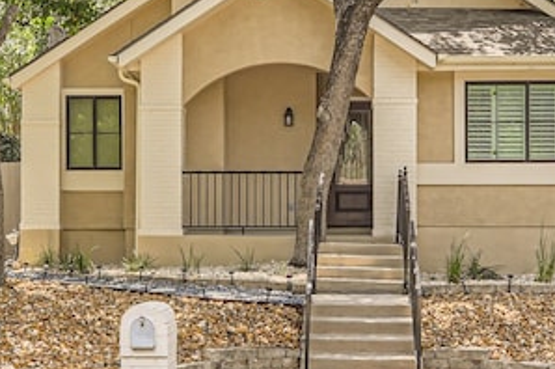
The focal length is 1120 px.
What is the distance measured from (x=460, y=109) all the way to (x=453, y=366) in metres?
5.73

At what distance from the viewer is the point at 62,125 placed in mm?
17670

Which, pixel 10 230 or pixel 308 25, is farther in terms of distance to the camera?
pixel 10 230

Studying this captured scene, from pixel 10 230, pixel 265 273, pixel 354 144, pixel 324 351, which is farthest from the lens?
pixel 10 230

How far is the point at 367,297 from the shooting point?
13358 millimetres

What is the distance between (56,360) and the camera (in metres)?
10.8

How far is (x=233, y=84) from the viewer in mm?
18263

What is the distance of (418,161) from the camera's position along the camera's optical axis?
1667cm

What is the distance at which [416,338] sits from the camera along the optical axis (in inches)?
462

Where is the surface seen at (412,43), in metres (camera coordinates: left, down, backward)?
(-1.93, -2.01, -15.89)

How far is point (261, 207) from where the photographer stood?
17.8 m

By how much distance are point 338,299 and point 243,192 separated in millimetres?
4960

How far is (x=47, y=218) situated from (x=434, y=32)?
665 cm

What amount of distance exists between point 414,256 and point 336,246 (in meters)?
2.70

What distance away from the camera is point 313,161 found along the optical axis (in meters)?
15.8

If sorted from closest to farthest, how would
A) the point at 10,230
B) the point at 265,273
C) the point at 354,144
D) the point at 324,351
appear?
the point at 324,351
the point at 265,273
the point at 354,144
the point at 10,230

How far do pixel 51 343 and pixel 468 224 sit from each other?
753cm

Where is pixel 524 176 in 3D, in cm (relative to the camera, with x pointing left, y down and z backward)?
(-369, -12, -1665)

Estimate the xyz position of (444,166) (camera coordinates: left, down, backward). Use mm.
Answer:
(-2493, -264, -16681)

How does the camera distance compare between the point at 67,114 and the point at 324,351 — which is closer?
the point at 324,351

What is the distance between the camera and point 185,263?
51.0ft

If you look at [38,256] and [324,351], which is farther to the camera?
[38,256]

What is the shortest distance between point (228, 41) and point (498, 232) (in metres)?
4.93
